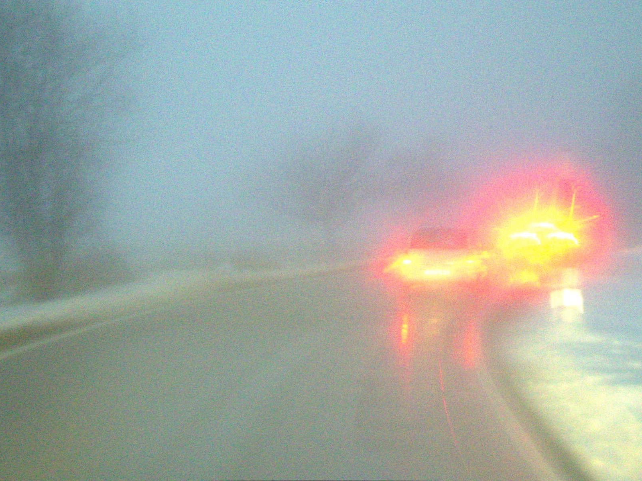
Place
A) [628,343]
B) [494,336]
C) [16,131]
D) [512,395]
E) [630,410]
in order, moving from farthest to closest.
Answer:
[16,131] → [494,336] → [628,343] → [512,395] → [630,410]

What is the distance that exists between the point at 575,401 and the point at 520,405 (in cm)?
46

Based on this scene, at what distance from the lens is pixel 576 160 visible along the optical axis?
1534 cm

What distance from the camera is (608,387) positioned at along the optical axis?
1109 centimetres

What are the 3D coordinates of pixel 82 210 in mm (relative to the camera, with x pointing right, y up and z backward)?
(-4749, 599, -27293)

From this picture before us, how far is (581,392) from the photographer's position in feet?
38.3

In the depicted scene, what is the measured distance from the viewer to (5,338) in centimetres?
1629

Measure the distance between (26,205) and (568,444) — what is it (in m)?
18.5

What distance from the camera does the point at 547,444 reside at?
957cm

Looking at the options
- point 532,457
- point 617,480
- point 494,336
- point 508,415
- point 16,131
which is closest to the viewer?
point 617,480

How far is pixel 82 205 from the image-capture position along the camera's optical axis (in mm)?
27270

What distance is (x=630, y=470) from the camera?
8449 mm

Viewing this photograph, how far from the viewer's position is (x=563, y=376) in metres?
13.1

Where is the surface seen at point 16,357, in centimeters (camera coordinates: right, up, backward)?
(-320, -122, -1446)

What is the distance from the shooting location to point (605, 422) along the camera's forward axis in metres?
10.1

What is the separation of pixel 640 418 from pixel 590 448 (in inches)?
16.9

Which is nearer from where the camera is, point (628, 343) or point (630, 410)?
point (630, 410)

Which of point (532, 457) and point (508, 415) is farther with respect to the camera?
point (508, 415)

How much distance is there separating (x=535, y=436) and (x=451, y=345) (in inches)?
659

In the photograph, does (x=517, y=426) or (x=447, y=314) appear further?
(x=447, y=314)

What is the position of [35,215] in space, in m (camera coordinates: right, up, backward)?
(-5.68, 0.50, -27.31)

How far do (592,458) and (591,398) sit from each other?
2.06 metres

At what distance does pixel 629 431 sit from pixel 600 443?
0.22 m
